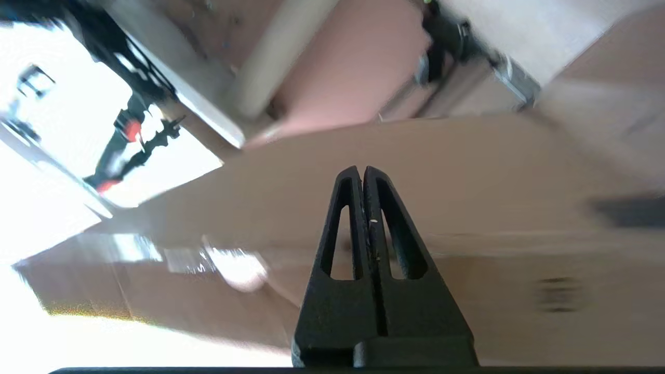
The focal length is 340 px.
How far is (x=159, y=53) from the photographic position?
0.858 metres

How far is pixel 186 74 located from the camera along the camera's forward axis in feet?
2.896

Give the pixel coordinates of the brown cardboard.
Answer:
(493, 171)

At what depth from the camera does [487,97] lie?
3.966ft
